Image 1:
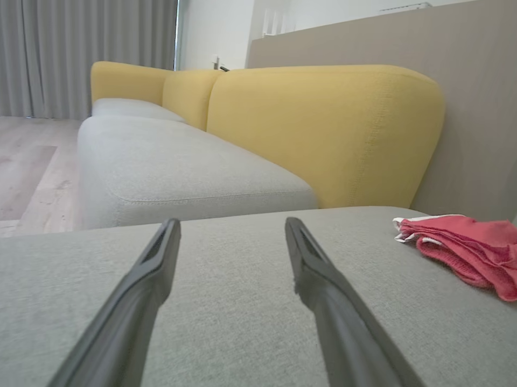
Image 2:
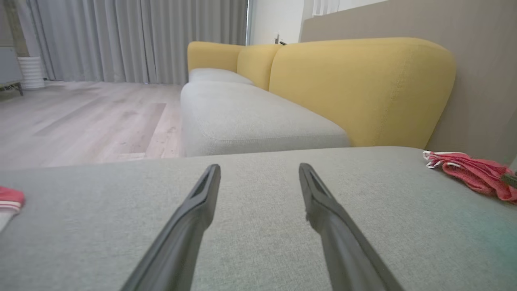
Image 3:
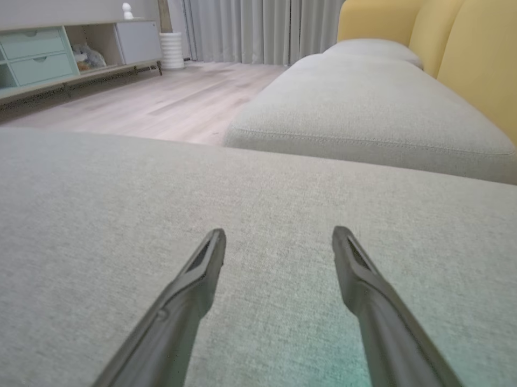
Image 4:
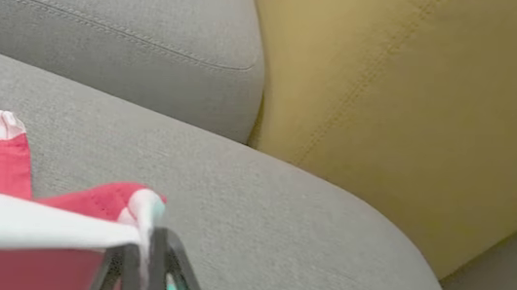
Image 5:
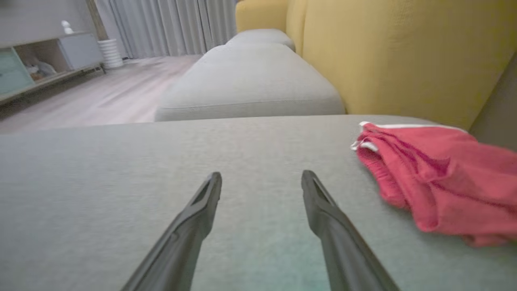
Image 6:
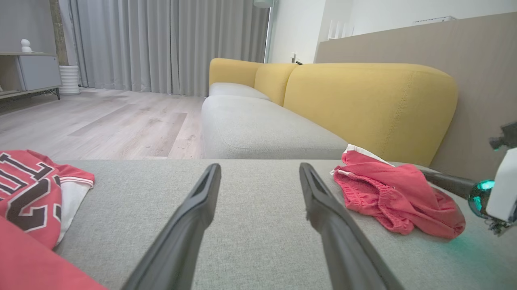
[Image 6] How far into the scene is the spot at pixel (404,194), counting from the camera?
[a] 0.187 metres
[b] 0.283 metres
b
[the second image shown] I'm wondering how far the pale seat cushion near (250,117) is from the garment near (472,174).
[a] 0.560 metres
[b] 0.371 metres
a
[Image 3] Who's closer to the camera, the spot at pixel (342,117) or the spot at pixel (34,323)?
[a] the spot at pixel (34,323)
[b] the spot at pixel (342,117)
a
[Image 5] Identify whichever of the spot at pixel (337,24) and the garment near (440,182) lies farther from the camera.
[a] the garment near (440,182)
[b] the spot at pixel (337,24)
b
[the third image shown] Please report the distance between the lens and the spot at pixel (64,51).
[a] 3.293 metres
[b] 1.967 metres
b
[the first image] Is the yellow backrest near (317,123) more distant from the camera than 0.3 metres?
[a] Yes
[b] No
a
